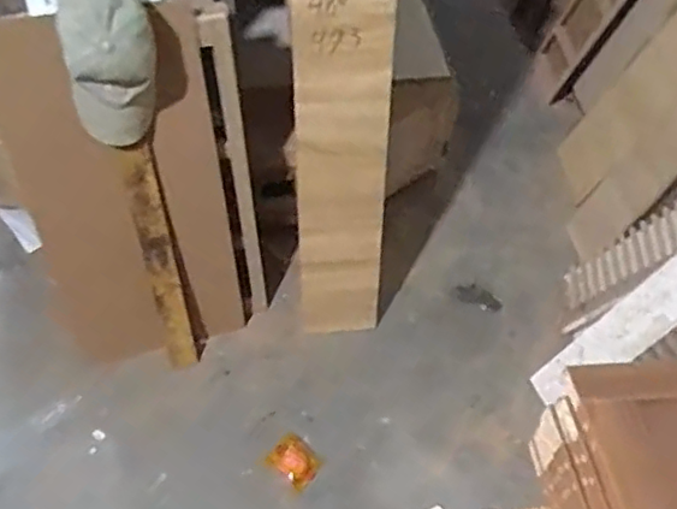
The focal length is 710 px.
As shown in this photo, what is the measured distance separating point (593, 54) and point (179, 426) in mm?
1615

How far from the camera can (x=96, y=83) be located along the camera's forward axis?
1204 mm

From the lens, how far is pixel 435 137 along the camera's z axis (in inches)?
77.96

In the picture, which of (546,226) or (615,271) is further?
(546,226)

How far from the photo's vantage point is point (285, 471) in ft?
5.073

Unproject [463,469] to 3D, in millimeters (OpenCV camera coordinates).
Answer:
(290, 499, 1593)

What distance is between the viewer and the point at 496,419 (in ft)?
5.781

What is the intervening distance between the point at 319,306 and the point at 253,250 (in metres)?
0.224

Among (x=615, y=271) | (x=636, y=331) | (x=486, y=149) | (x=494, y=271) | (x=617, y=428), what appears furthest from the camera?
(x=486, y=149)

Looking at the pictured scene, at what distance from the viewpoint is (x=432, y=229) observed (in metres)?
2.081

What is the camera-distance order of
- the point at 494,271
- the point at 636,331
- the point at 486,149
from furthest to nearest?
the point at 486,149, the point at 494,271, the point at 636,331

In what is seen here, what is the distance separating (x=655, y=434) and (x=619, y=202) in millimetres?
1370

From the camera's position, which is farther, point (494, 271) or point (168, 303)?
point (494, 271)

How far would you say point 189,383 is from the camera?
66.04 inches

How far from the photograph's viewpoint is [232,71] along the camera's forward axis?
1.402 metres

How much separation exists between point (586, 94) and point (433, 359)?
3.507 ft

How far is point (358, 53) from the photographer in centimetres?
134.7

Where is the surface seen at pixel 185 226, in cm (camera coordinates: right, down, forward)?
(-32.8, -5.7, 153.8)

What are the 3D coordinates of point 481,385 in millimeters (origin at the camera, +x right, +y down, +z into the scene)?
(372, 341, 1800)

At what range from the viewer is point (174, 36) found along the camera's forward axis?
1.262 m

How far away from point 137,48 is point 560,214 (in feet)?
4.060

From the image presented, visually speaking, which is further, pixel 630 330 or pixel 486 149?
pixel 486 149

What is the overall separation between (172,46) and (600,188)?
1.195 metres
